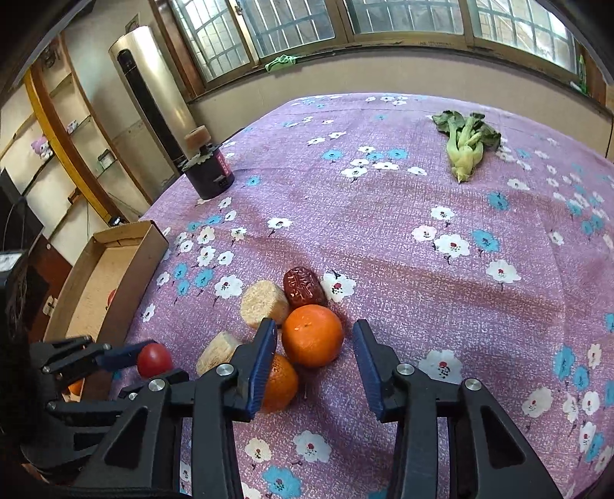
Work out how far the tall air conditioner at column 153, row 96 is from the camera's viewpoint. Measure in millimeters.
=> Maybe 1067 millimeters.
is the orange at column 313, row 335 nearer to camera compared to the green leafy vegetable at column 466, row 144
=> yes
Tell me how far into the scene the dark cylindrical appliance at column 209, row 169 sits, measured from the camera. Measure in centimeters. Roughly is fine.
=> It's roughly 26 centimeters from the lens.
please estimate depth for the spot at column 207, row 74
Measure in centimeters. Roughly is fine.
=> I'd estimate 134 centimeters.
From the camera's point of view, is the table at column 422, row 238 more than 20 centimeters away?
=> no
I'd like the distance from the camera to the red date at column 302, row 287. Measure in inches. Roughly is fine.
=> Roughly 6 inches.
